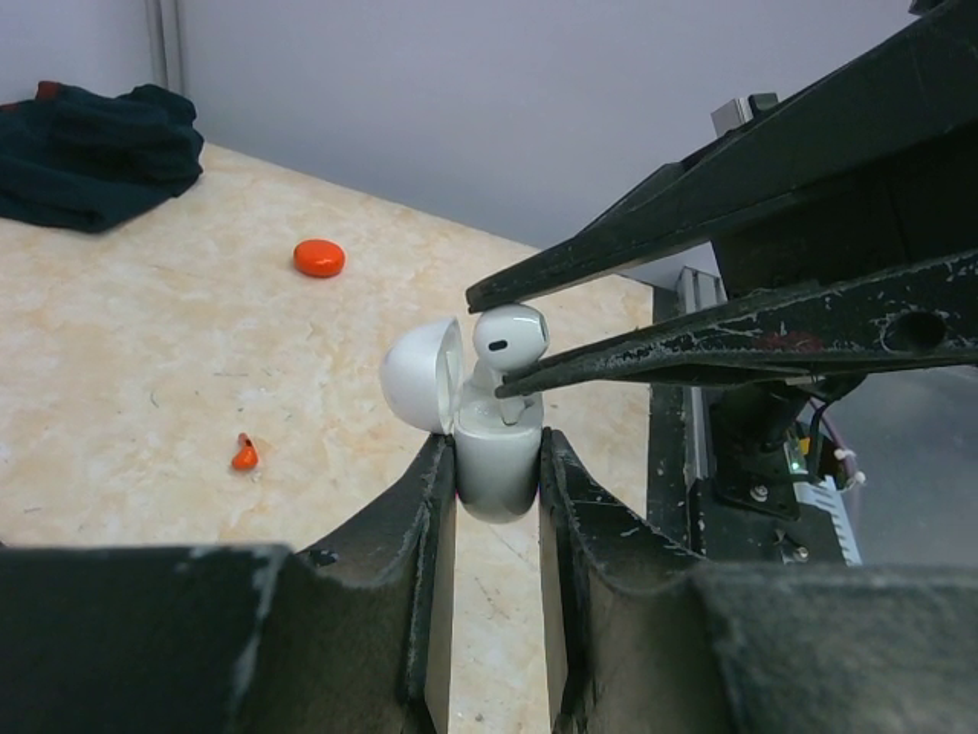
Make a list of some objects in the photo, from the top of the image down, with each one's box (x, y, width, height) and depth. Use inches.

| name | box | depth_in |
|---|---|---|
| dark green cloth | [0, 83, 203, 149] | 22.0 |
| small orange object | [293, 239, 52, 39] | 22.5 |
| small orange object | [231, 433, 27, 38] | 15.1 |

